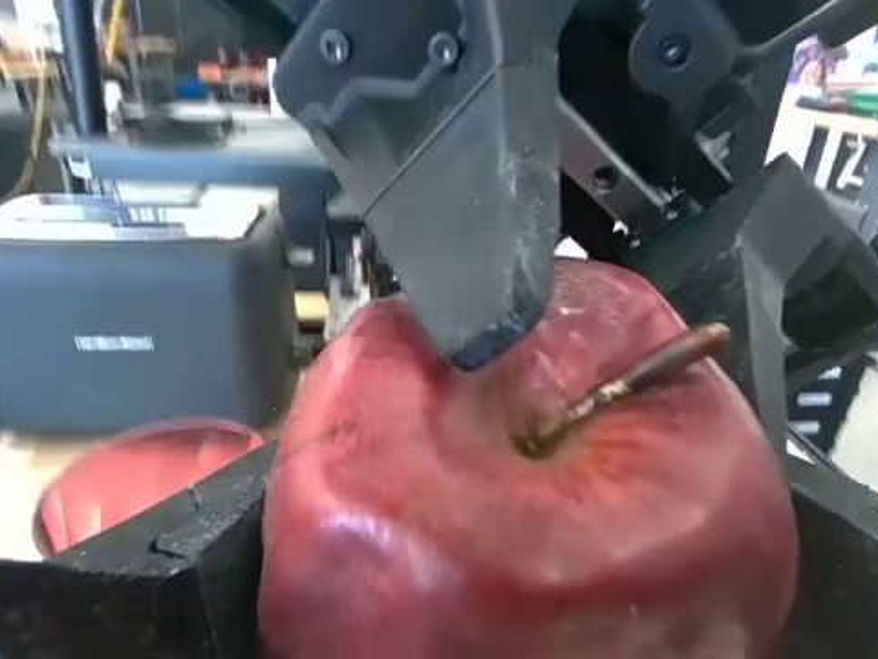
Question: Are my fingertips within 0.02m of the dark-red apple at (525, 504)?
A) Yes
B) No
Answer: B

